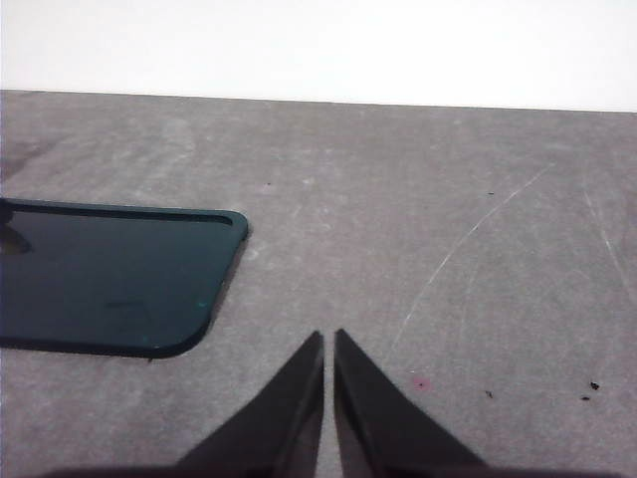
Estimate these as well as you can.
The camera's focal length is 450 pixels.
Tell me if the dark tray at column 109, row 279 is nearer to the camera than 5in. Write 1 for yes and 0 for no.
0
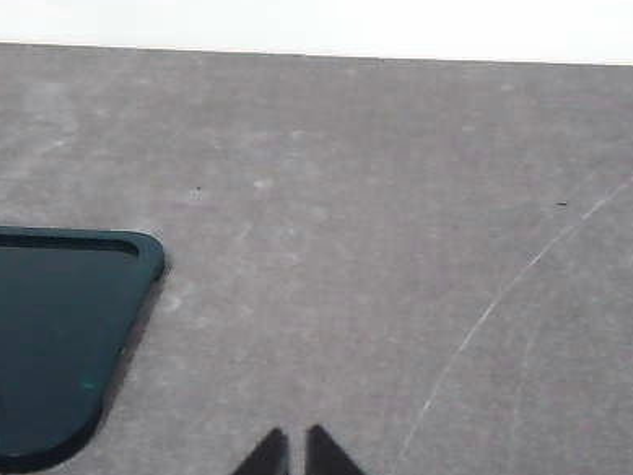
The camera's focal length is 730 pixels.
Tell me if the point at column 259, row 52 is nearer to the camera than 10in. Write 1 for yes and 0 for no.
0
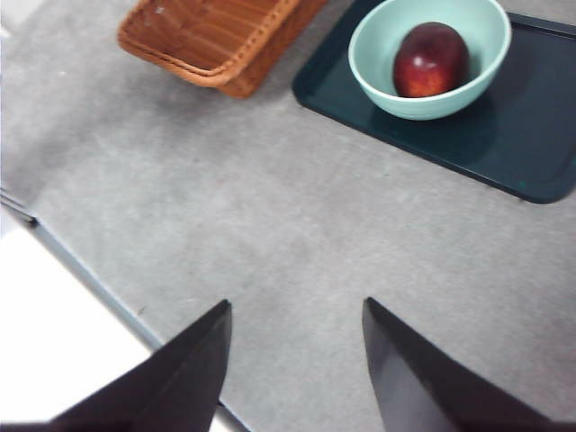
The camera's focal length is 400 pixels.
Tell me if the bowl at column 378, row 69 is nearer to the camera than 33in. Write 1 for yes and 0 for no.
1
